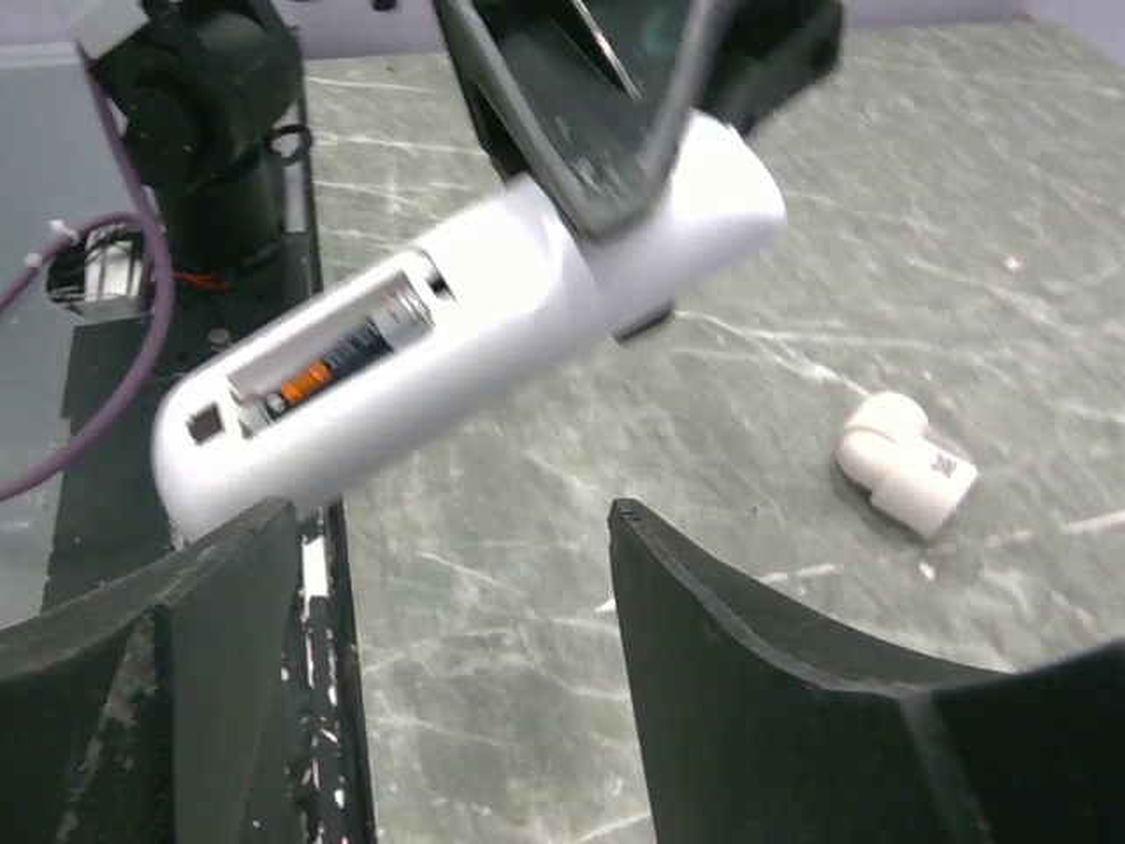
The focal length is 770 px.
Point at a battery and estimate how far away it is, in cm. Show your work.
Pixel: (394, 326)
Edge pixels: (246, 428), (424, 303)
Apparent size = sqrt((424 - 246)^2 + (428 - 303)^2) = 218 px
Actual size: about 4.4 cm
Depth = focal length * actual size / apparent size = 770 * 4.4 / 218 = 15.5 cm
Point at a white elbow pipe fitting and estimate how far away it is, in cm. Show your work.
Pixel: (916, 475)
Edge pixels: (855, 411), (950, 515)
Apparent size = sqrt((950 - 855)^2 + (515 - 411)^2) = 141 px
Actual size: about 6.0 cm
Depth = focal length * actual size / apparent size = 770 * 6.0 / 141 = 32.8 cm
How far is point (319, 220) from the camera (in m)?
0.487
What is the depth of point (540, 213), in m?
0.154
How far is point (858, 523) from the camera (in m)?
0.356
